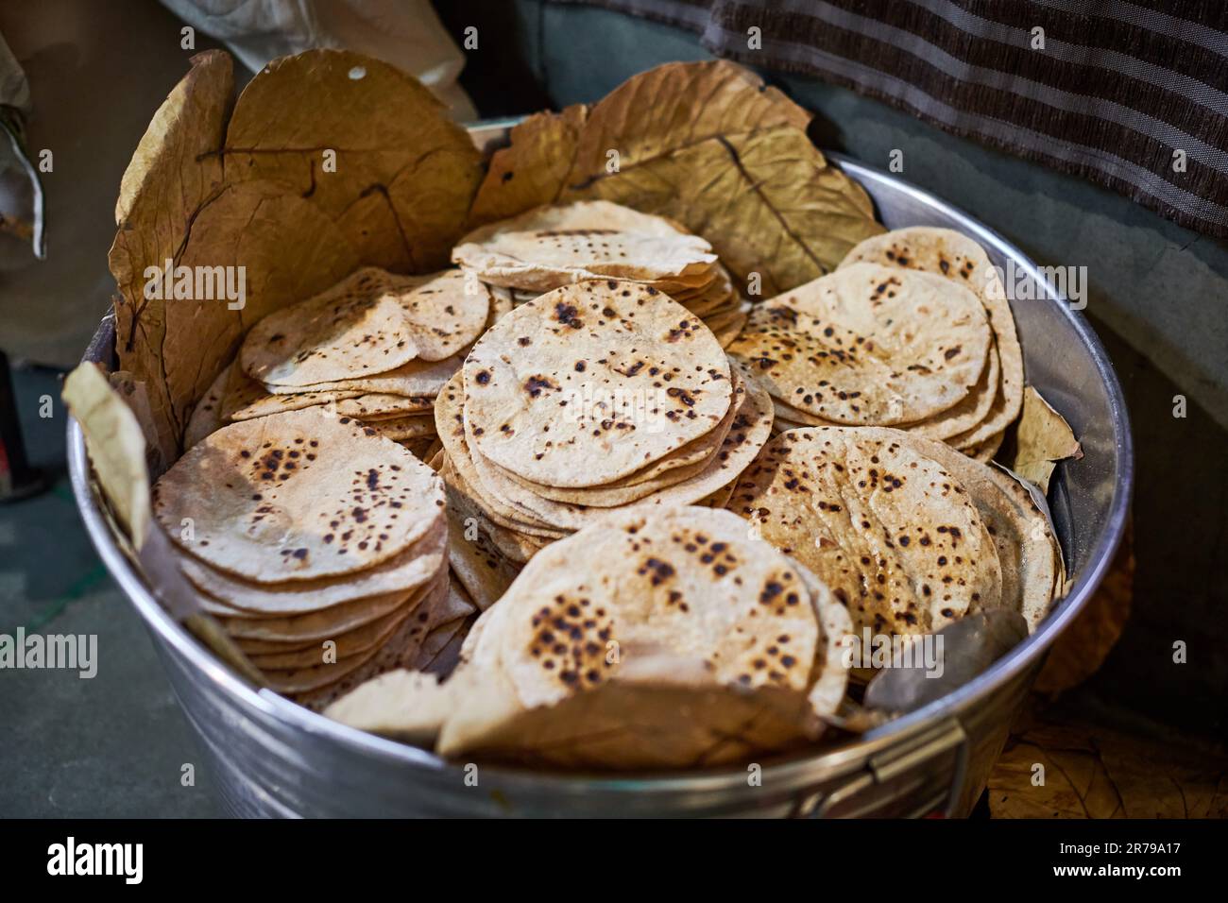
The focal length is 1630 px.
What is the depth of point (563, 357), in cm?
93.5
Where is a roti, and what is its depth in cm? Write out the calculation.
Position in the image: (296, 499)
Edge pixels: (154, 502), (441, 494)
Size in the image = √((441 − 154)² + (502 − 494)²) = 287 px
Physical size ≈ 15.4 cm
Depth = focal length × physical size ÷ size in the image = 1630 × 15.4 ÷ 287 = 87.5 cm
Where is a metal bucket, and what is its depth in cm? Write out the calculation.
Position in the image: (827, 779)
Edge pixels: (215, 772), (1121, 521)
Size in the image = √((1121 − 215)² + (772 − 521)²) = 940 px
Physical size ≈ 44.2 cm
Depth = focal length × physical size ÷ size in the image = 1630 × 44.2 ÷ 940 = 76.6 cm
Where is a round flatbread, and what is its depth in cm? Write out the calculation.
Position in the image: (645, 648)
Edge pixels: (453, 677), (822, 618)
Size in the image = √((822 − 453)² + (677 − 618)²) = 374 px
Physical size ≈ 17.8 cm
Depth = focal length × physical size ÷ size in the image = 1630 × 17.8 ÷ 374 = 77.6 cm
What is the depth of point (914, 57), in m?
1.034
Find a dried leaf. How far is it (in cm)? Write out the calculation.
Position in the image: (692, 171)
Edge pixels: (512, 134), (870, 204)
Size in the image = √((870 − 512)² + (204 − 134)²) = 365 px
Physical size ≈ 24.4 cm
Depth = focal length × physical size ÷ size in the image = 1630 × 24.4 ÷ 365 = 109.0 cm
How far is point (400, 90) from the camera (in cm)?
102.9
